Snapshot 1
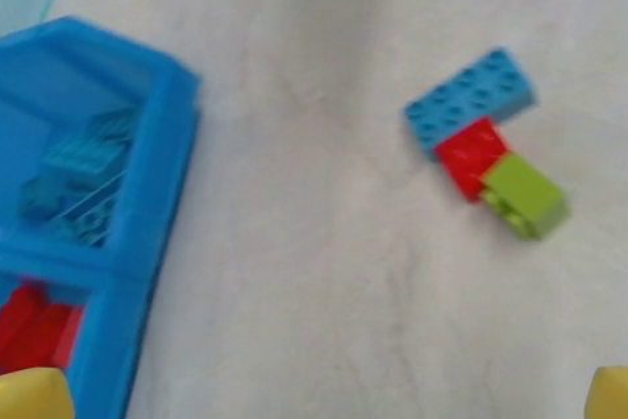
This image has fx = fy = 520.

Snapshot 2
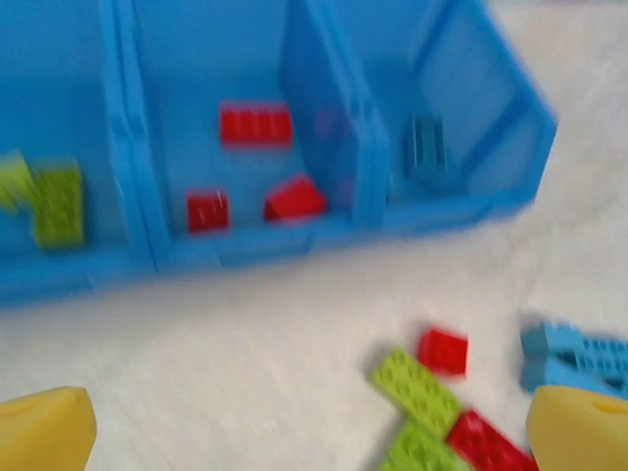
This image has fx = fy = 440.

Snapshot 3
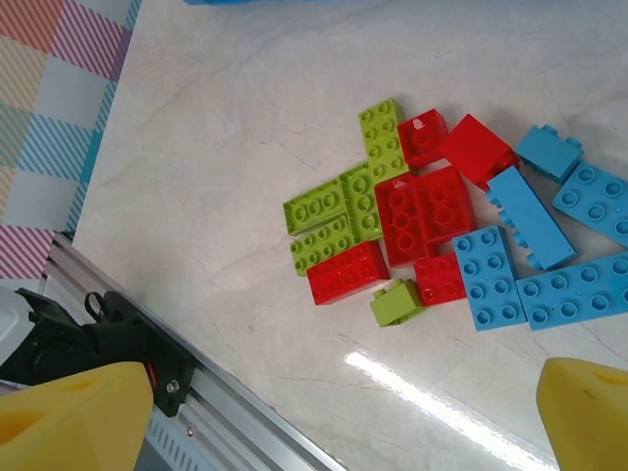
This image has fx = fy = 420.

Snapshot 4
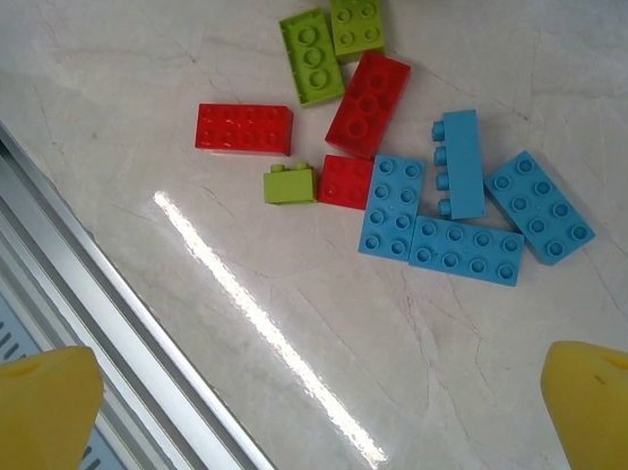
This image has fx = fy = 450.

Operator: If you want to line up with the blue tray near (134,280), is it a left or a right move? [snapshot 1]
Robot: Left
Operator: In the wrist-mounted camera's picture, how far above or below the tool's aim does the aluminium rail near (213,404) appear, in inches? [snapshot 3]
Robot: Down: 10.9in
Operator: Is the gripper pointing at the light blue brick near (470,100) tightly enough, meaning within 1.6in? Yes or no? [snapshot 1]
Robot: No
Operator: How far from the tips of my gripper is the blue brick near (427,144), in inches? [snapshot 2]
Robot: About 14.3in
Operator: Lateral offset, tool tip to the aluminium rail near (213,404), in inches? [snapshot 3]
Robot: Left: 5.0in
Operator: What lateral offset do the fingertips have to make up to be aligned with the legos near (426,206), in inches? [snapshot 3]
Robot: Right: 2.4in
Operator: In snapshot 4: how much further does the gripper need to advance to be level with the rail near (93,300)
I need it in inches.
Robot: About 7.9in
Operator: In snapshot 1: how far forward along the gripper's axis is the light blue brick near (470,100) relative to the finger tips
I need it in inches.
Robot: About 7.8in
